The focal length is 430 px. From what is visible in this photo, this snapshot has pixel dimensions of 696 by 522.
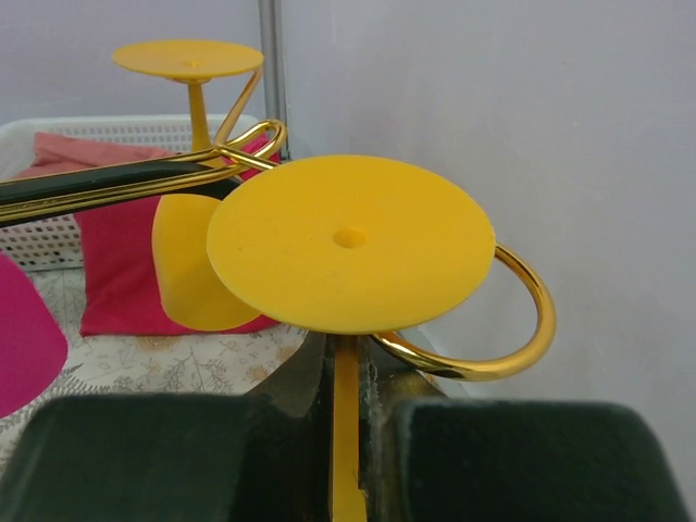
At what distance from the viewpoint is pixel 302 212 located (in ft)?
0.38

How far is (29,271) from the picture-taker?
0.51 metres

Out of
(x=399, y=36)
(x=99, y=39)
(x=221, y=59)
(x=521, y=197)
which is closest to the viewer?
(x=221, y=59)

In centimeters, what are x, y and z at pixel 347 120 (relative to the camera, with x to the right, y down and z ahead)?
(-0.5, -18.2, 53.0)

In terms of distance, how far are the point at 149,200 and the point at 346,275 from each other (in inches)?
15.27

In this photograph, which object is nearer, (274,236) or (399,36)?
(274,236)

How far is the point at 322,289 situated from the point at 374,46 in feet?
1.32

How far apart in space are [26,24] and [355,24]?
0.47 meters

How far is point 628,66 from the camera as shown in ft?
0.70

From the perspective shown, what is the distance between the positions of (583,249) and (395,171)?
183 mm

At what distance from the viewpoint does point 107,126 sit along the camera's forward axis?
61.6 cm

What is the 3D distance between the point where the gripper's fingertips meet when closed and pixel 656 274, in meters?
0.18

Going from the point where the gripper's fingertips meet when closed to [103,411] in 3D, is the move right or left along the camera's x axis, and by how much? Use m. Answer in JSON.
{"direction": "left", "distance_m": 0.019}

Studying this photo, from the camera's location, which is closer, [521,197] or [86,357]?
[521,197]

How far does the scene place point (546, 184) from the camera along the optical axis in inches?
10.82

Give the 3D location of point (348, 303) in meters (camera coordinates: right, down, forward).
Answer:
(-0.001, 0.008, 0.094)

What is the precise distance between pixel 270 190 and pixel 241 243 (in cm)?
2.4

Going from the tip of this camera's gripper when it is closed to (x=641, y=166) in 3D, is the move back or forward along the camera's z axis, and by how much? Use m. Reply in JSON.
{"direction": "forward", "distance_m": 0.068}

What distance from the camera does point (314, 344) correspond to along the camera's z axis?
110mm

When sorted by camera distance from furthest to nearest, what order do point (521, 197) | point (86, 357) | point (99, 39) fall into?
1. point (99, 39)
2. point (86, 357)
3. point (521, 197)

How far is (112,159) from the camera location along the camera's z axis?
59.2 cm

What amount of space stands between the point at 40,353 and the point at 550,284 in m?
0.33

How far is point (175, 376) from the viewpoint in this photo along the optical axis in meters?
0.41

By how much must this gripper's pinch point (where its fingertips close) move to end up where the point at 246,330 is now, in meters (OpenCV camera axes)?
(-0.111, 0.049, 0.300)

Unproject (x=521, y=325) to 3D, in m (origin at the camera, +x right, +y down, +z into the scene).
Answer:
(0.132, 0.046, 0.329)

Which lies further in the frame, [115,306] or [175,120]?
[175,120]

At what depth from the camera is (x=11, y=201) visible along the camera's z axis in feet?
0.42
